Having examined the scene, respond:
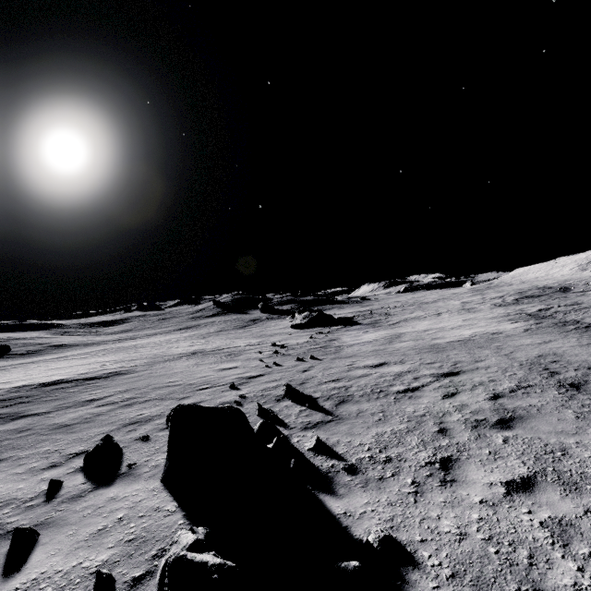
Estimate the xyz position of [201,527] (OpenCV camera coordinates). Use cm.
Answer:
(-123, 304, 387)

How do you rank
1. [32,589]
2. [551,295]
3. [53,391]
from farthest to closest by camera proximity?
[551,295], [53,391], [32,589]

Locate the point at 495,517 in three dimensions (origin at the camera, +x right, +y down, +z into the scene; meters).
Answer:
(2.60, 2.89, 3.85)

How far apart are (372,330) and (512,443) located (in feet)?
70.1

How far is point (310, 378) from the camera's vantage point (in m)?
12.1

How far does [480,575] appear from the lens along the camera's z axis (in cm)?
309

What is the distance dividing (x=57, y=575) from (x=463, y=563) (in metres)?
4.83

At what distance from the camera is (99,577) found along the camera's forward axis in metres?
3.42

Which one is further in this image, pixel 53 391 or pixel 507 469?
pixel 53 391

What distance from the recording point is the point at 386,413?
25.3 ft

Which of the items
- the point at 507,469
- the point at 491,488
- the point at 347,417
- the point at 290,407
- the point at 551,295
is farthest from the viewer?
the point at 551,295

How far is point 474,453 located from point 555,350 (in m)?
9.75

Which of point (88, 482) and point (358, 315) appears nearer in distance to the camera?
point (88, 482)

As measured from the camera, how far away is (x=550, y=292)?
37.7m

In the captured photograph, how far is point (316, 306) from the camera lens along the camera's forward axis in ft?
256

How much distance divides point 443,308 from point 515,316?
13.6m

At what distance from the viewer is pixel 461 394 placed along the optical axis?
840 cm

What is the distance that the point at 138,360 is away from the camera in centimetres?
2275

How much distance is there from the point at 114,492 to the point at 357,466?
4453 millimetres

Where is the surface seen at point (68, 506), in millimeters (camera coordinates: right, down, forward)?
(-3917, 3646, 5105)

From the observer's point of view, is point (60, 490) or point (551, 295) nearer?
point (60, 490)

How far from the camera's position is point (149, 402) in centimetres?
1122

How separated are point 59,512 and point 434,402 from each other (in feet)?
27.5
